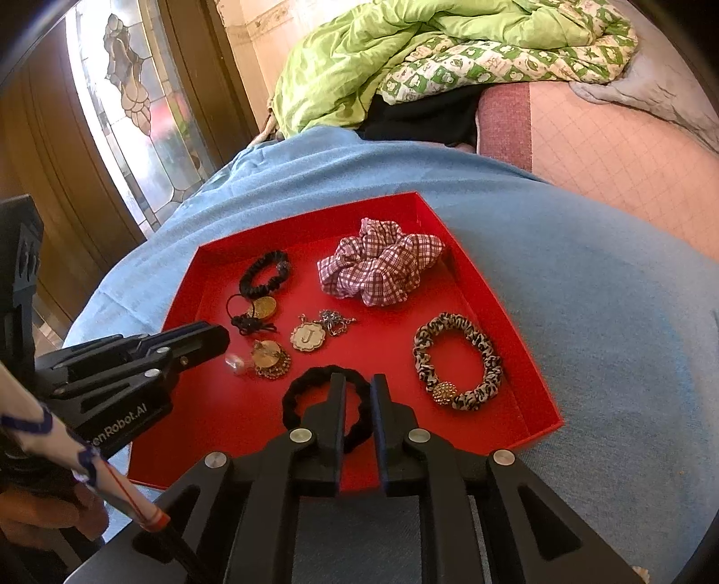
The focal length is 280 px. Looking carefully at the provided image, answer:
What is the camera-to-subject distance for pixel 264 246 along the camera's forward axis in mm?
270

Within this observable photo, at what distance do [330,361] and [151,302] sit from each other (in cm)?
25.2

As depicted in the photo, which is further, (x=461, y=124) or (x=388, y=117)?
(x=388, y=117)

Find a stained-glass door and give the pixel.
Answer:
(135, 90)

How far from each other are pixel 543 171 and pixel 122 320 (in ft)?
2.15

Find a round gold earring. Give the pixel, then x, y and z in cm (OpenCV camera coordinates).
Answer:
[270,357], at (-5.7, 3.2, 17.9)

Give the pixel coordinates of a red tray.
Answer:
(544,400)

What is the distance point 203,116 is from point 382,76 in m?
0.70

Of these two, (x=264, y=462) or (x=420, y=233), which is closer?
(x=264, y=462)

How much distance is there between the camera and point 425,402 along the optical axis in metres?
0.15

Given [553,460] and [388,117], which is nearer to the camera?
[553,460]

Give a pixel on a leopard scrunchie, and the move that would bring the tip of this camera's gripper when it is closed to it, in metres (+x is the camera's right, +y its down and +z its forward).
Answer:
[456,362], offset (0.061, -0.005, 0.030)

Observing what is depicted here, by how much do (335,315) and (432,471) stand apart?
148mm

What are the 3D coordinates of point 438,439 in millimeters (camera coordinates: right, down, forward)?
(25, 38, 72)

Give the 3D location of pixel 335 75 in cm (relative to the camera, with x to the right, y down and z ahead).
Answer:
(-3.6, -45.6, 39.2)

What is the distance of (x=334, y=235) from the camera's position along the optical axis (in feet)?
0.89

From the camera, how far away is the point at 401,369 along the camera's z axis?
0.539 ft

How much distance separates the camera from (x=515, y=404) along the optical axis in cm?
13.1

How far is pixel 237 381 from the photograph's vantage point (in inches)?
6.99

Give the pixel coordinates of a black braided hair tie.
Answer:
(301, 395)

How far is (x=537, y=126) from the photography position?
29.3 cm

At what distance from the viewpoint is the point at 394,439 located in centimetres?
7.5
